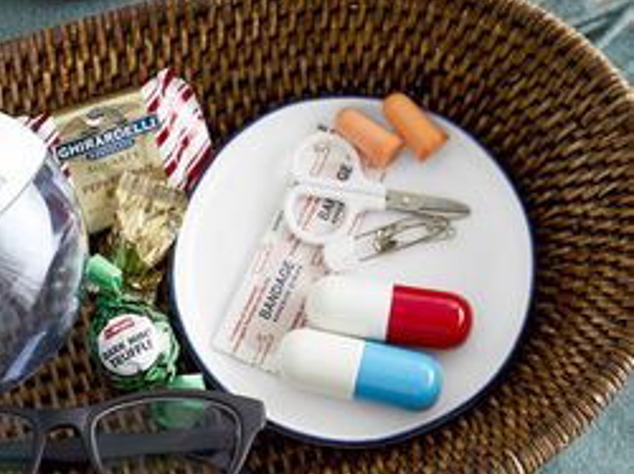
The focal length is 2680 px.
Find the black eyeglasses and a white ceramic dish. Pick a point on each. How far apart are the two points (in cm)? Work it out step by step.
Black eyeglasses: pixel (97, 442), depth ≈ 93.6 cm
White ceramic dish: pixel (432, 264), depth ≈ 95.9 cm
Offset in the image plane ≈ 13.5 cm
Depth offset = 95.9 - 93.6 = 2.3 cm
Distance = √(offset in the image plane² + depth offset²) = √(13.5² + 2.3²) = 13.7 cm
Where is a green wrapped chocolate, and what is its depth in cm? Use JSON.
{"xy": [128, 333], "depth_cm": 93.4}
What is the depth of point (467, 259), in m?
0.957
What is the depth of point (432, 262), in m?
0.960
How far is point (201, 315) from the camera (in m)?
0.963
